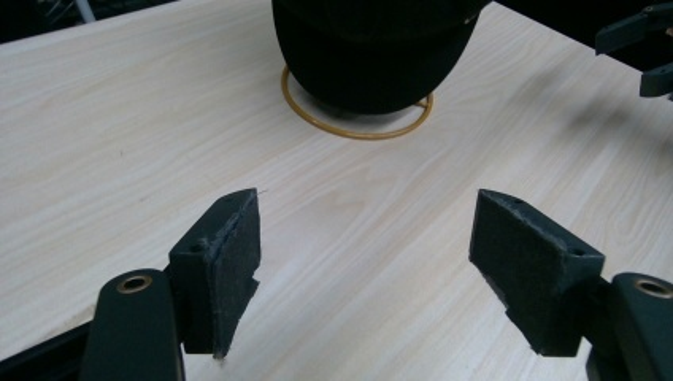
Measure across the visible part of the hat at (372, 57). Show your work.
Physical size ≈ 14.4 cm
Edge pixels: (284, 57), (457, 57)
Size in the image = 457 - 284 = 173 px
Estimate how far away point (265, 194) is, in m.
0.267
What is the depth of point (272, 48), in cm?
39.2
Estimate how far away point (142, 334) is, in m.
0.053
